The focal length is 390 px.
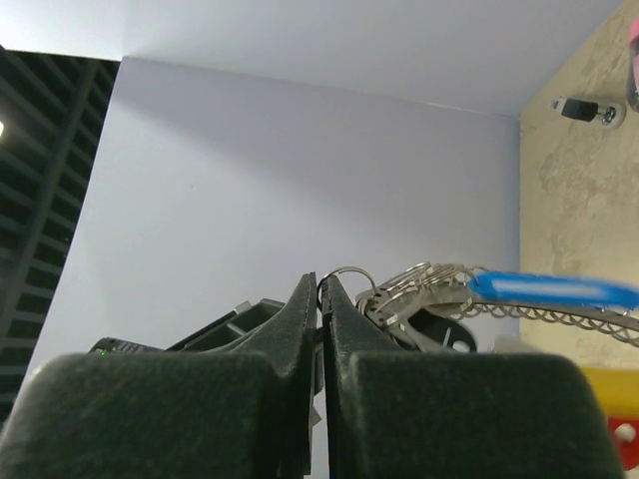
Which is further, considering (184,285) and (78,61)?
(78,61)

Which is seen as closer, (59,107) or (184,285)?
(184,285)

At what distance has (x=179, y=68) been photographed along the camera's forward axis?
88.3cm

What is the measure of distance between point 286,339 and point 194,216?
0.775m

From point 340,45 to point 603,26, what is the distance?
448mm

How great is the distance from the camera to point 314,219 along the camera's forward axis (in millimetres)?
830

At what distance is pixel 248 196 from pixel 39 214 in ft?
6.508

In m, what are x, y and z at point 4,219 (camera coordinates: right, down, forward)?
(-1.681, -0.136, 2.022)

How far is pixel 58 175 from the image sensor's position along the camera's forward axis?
7.316 feet

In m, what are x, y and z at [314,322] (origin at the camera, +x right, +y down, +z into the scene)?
(-0.003, 0.020, 0.101)

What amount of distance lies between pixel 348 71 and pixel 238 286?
51.4 cm

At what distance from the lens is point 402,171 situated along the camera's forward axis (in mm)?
870

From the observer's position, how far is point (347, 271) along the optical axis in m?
0.804

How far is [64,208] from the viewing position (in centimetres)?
239.9

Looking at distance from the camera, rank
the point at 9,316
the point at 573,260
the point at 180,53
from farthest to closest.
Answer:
1. the point at 9,316
2. the point at 180,53
3. the point at 573,260

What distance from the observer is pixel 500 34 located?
697 mm

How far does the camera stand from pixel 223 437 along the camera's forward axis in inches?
1.20

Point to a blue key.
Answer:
(554, 290)
